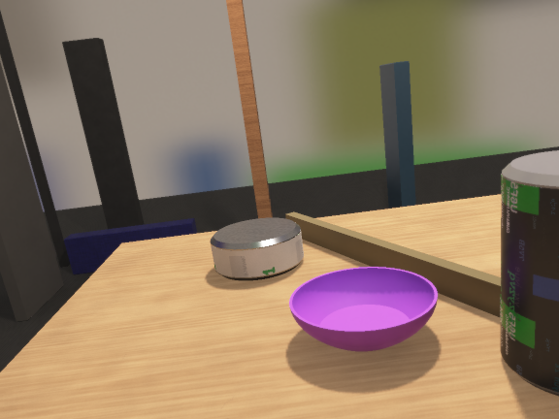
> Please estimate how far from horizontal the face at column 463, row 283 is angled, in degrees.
90°.
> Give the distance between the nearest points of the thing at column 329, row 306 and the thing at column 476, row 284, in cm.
3.1 centimeters.
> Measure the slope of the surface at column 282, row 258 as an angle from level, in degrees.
90°.
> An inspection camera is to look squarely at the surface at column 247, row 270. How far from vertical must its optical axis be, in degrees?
90°.
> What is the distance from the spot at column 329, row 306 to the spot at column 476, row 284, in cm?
10.1 centimeters.
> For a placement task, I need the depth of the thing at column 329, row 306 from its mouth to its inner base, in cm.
2.2 centimeters.
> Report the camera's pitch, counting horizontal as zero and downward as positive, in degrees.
14°.
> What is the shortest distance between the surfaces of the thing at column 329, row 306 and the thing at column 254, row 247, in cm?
8.1 centimeters.
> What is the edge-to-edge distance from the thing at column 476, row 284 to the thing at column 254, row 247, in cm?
2.5 centimeters.
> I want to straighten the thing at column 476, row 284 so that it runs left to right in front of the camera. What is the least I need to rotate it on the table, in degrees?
61°.
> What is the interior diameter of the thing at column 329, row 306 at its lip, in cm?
8.9 centimeters.
